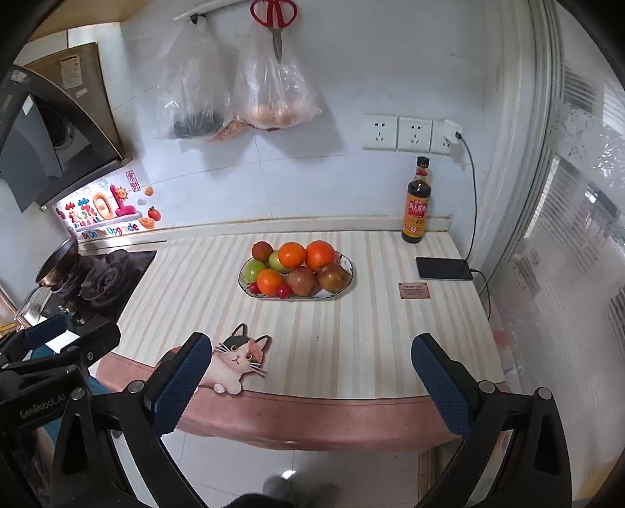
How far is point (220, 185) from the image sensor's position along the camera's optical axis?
651mm

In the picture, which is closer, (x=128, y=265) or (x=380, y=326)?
(x=380, y=326)

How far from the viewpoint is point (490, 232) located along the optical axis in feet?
1.665

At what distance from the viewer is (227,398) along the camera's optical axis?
1.301 feet

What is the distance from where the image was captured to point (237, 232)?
2.488 ft

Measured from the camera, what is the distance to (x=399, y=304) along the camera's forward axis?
20.32 inches

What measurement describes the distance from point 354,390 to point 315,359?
99 mm

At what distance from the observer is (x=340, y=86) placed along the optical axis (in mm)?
436

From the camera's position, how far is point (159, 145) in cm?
54.4

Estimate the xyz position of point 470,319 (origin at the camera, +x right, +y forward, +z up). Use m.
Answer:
(0.369, 0.461, -0.124)

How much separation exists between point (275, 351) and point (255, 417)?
145 millimetres

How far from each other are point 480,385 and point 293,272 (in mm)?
475

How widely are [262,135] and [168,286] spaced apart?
1.642ft

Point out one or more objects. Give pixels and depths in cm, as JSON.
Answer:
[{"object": "small card", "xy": [414, 290], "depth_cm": 53.8}, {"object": "charging phone", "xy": [443, 268], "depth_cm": 56.9}, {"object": "cat-shaped mat", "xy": [238, 362], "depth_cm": 45.4}, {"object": "sauce bottle", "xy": [418, 201], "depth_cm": 55.9}, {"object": "oval plate", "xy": [327, 294], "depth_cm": 54.5}]

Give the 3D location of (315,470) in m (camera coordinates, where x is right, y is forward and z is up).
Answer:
(0.023, 0.810, -0.934)

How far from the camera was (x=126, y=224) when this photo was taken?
2.532 feet

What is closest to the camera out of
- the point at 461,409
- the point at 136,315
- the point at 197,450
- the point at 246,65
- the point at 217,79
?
the point at 461,409

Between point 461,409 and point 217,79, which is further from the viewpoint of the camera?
point 217,79
